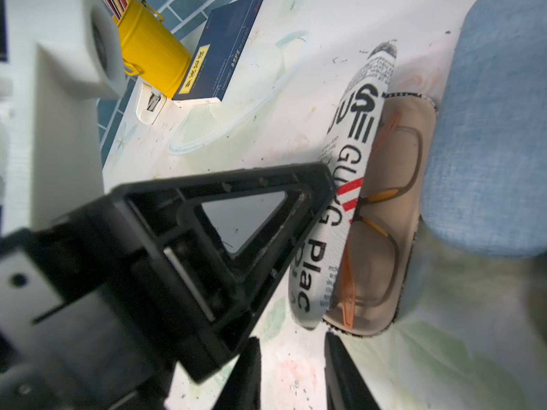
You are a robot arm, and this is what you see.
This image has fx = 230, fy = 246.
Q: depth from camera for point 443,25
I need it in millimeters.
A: Its depth is about 184 millimeters.
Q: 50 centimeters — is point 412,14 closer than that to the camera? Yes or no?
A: yes
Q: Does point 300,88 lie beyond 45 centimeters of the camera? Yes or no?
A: no
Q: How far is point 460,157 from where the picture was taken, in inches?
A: Around 3.8 inches.
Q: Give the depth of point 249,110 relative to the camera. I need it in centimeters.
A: Point 249,110 sits about 30.7 centimeters away.
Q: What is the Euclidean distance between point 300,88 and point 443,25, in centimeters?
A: approx 13.5 centimeters
